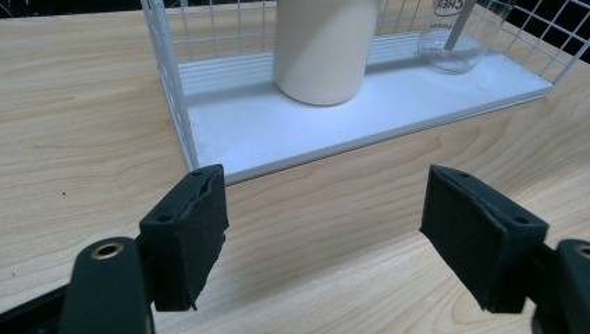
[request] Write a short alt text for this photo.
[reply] Open gripper facing a white wire rack
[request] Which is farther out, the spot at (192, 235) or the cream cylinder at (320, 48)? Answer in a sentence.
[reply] Between the cream cylinder at (320, 48) and the spot at (192, 235), the one that lies farther from the camera is the cream cylinder at (320, 48).
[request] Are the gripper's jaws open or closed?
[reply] The gripper's jaws are open, with nothing held between them.
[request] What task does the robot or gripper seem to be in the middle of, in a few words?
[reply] Reaching toward items on a rack
